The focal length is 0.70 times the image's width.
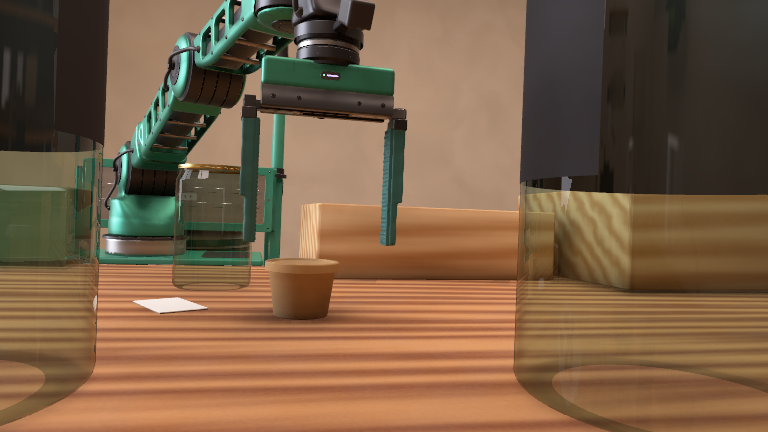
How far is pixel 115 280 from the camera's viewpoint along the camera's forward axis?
2.457ft

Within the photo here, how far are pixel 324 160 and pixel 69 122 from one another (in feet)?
9.981

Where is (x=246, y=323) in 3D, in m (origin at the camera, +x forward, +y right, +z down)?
(0.498, -0.127, 0.099)

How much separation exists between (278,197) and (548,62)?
1201 millimetres

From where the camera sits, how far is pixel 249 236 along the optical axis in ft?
1.690

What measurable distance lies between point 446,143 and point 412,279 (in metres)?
2.684

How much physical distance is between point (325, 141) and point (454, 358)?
297.5cm

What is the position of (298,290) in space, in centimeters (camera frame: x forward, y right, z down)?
(51.7, -8.2, 7.1)

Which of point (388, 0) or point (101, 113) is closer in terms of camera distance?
point (101, 113)

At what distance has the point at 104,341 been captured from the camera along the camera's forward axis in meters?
0.413

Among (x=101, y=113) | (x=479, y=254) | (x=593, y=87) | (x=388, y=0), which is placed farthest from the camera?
(x=388, y=0)

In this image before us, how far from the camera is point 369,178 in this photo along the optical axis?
3.364 metres

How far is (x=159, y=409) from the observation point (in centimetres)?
27.8

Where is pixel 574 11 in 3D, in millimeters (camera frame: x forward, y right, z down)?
(285, 101, -108)

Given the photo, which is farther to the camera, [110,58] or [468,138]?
[468,138]

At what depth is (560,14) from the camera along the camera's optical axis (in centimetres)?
29.5

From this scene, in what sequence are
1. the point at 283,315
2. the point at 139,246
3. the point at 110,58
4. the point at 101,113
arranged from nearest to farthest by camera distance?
the point at 101,113 < the point at 283,315 < the point at 139,246 < the point at 110,58

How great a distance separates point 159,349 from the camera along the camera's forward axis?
396mm

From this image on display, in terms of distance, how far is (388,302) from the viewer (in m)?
0.648

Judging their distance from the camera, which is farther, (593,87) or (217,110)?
(217,110)

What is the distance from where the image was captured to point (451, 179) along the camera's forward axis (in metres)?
3.496

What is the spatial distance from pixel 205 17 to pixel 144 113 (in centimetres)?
65.7

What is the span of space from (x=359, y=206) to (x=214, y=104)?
28.7 cm
